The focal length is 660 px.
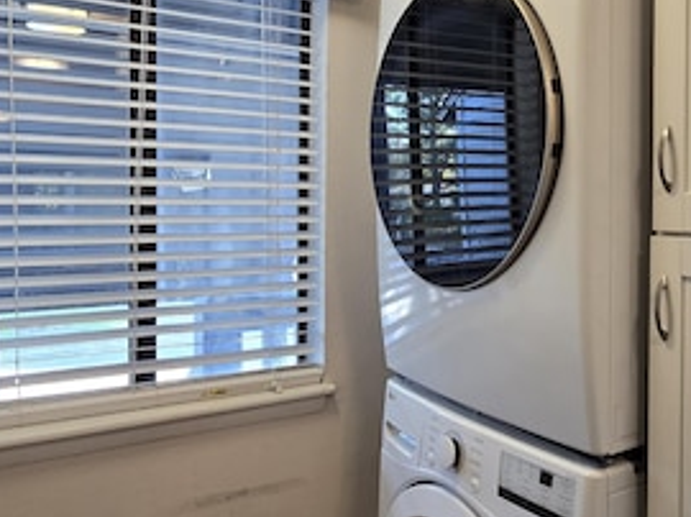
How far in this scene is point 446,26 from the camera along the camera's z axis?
1238mm

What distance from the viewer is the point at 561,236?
1.02m

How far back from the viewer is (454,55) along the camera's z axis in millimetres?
1224

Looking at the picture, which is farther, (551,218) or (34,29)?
(34,29)

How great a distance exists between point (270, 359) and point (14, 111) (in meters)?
0.86

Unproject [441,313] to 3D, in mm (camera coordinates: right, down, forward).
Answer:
(200, 106, 1317)

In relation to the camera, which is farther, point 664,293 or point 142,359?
point 142,359

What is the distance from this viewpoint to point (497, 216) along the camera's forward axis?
1139 mm

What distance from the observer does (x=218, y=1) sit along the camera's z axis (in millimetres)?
1741

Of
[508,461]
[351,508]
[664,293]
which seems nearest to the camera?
[664,293]

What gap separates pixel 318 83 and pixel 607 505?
1.28 m

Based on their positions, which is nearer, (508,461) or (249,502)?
(508,461)

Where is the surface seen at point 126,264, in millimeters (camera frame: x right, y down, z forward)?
(-517, 9, 1694)

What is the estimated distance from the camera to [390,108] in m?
1.43

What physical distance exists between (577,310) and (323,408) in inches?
40.5

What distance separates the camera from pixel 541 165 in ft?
3.39

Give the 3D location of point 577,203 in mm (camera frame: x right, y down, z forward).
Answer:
(364, -87, 991)

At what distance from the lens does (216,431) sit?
1766mm

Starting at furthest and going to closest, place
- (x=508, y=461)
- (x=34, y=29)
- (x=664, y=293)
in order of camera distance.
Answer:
(x=34, y=29) → (x=508, y=461) → (x=664, y=293)

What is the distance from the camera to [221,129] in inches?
68.7

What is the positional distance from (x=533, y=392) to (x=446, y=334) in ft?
0.82

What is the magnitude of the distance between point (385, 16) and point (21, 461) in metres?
1.27

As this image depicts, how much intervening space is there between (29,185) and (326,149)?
2.33ft
